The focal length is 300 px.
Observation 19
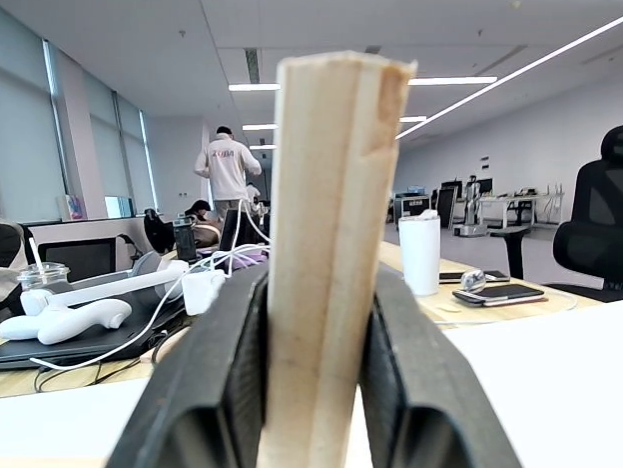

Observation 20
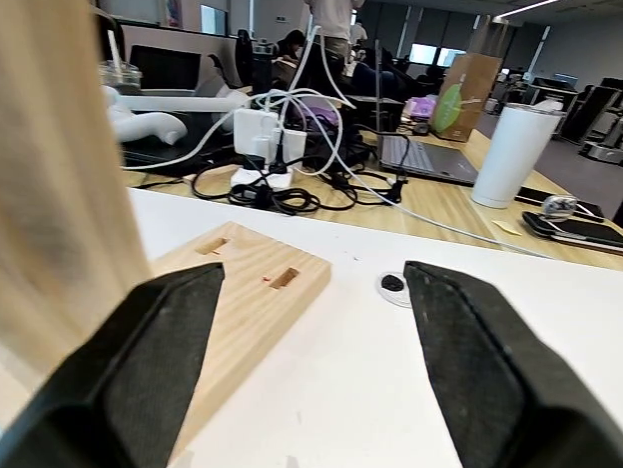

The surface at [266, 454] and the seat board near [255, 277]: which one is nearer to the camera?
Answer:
surface at [266, 454]
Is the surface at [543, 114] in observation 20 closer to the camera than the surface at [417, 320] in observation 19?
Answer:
No
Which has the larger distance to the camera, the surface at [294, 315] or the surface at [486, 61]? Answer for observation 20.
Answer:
surface at [486, 61]
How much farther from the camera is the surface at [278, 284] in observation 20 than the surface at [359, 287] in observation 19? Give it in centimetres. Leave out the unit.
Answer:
21.2
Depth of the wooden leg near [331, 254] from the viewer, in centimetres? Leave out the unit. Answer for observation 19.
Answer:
6.4
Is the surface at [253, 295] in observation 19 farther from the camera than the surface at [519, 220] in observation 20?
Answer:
No
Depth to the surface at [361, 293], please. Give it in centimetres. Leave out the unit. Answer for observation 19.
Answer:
6.6
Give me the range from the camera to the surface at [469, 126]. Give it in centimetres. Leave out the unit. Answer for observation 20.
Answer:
109.3
